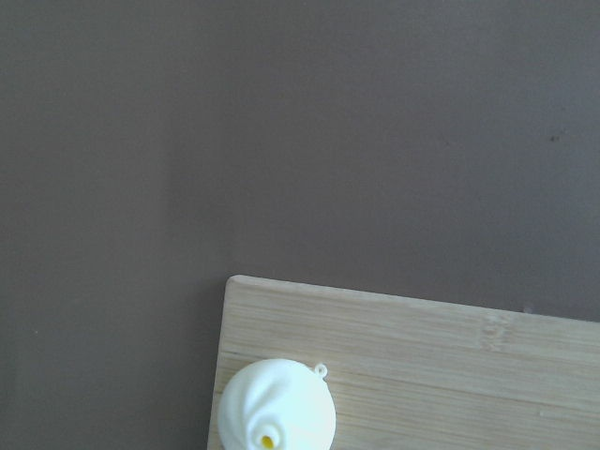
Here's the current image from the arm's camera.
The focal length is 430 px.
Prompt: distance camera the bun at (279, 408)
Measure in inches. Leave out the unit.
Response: 8.0

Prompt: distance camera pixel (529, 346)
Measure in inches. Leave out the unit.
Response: 8.7

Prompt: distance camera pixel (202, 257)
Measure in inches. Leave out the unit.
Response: 10.3

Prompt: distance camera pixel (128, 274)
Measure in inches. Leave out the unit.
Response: 10.6

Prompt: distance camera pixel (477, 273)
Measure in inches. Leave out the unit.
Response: 9.4

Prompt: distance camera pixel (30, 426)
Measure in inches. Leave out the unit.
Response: 10.9

